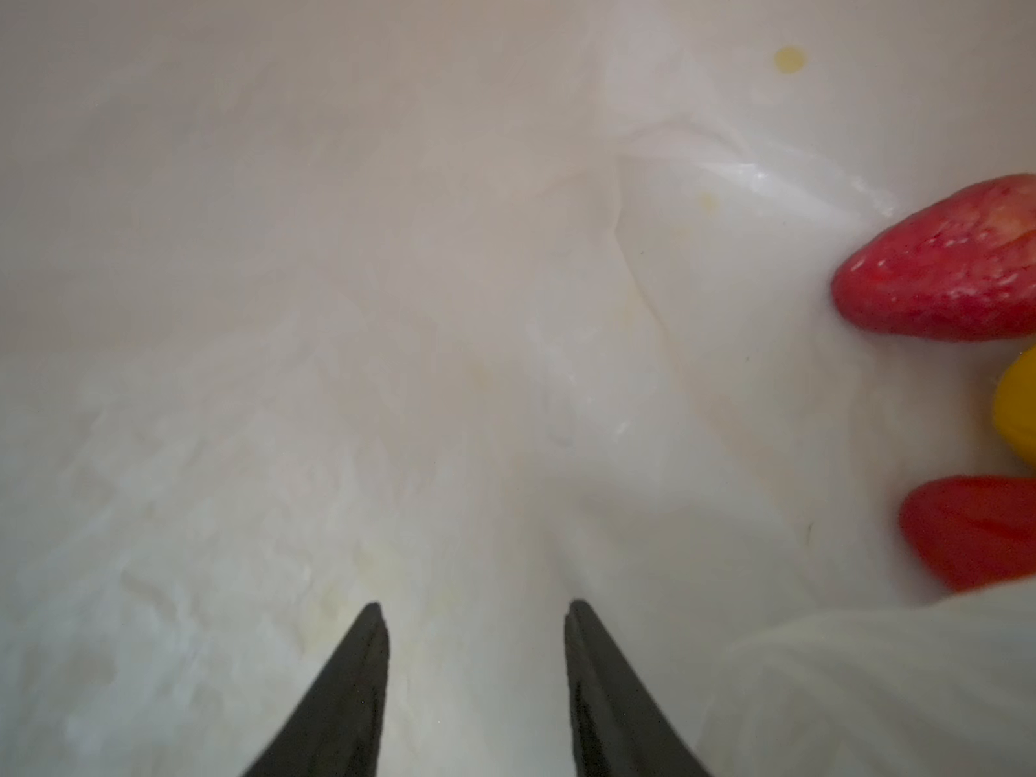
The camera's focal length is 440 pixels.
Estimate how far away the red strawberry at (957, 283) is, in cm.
14.5
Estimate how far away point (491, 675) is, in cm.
15.8
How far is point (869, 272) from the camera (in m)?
0.16
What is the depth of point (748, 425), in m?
0.17
